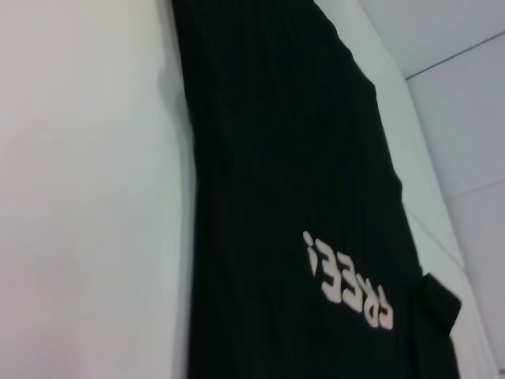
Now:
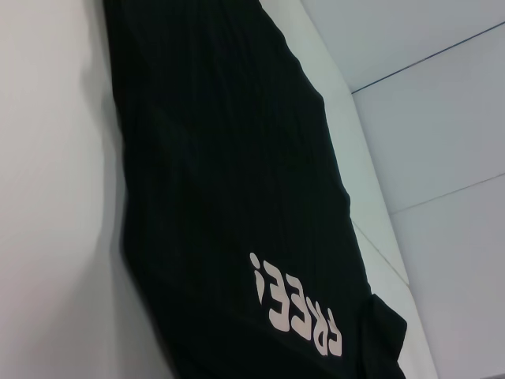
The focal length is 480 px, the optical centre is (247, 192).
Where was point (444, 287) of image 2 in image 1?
[502, 273]
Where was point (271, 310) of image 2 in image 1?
[324, 283]
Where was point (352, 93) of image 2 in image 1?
[406, 79]
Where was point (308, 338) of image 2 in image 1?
[359, 310]
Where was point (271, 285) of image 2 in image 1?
[324, 261]
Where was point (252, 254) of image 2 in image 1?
[305, 233]
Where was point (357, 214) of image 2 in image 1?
[409, 200]
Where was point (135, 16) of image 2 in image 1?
[200, 22]
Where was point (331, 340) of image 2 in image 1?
[381, 314]
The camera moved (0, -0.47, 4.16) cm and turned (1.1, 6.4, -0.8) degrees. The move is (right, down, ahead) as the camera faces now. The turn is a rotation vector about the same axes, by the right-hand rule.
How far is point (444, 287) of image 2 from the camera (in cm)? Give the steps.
Same point in image 1: (502, 273)
Lens distortion: small
With the camera's turn undone = (502, 273) rotated by (-1.1, -6.4, 0.8) degrees = (436, 281)
Parallax in x = 436 − 444 = -8 px, too small to triangulate
Depth ≈ 99.8 cm
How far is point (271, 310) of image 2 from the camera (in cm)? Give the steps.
Same point in image 1: (324, 283)
Lens distortion: small
With the camera's turn undone = (324, 283) rotated by (-1.1, -6.4, 0.8) degrees = (269, 292)
Parallax in y = 292 − 310 = -18 px
Pixels from centre = 292 − 192 = 100 px
Depth = (focal length × move down − pixels from centre × move ahead) / parallax = (480 × (-0.47) − 100 × 4.16) / (-18) = (-225.6 − 416) / (-18) = -641.6 / (-18) = 35.6 cm
